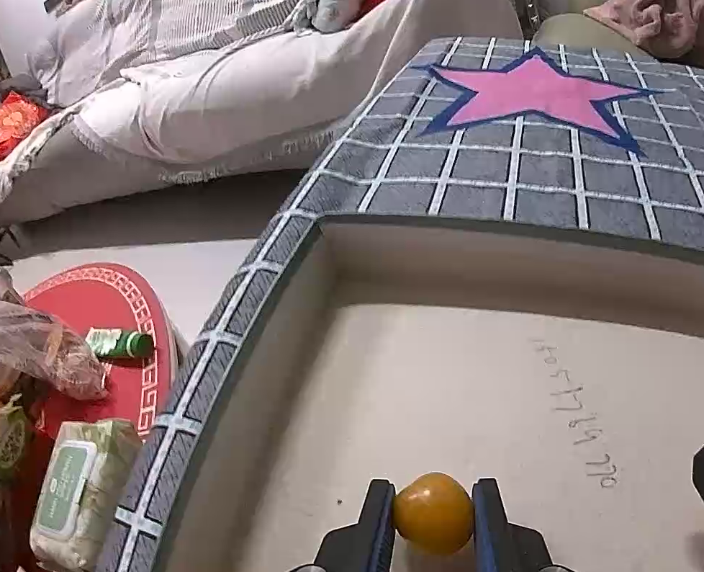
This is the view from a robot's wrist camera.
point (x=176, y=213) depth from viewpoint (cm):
143
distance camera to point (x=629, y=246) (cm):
14
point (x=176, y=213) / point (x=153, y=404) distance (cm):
113
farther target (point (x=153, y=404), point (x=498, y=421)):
point (x=153, y=404)
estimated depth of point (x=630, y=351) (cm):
14
